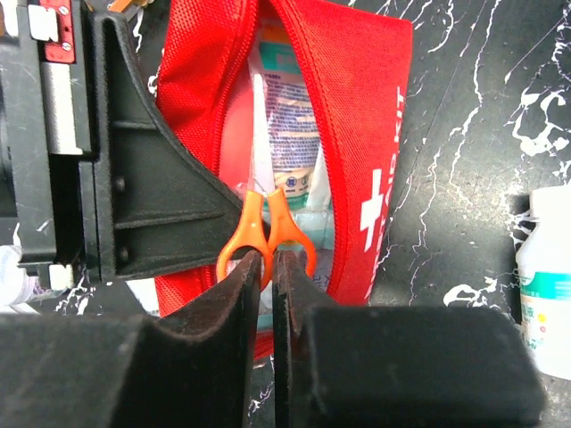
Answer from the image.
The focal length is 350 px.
<question>gap between jaw tips and the scissors?</question>
<answer>12 millimeters</answer>
